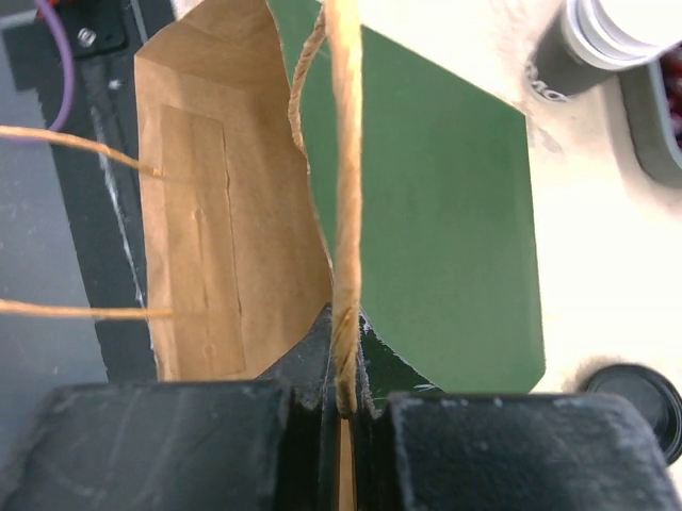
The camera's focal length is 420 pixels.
depth to the spot at pixel column 75, row 172:
0.404 m
viewer distance to the spot at pixel column 582, row 433:
0.031 m
the spot at pixel column 516, row 63 z-depth:
0.426 m
the spot at pixel column 255, row 465 camera depth:
0.030 m
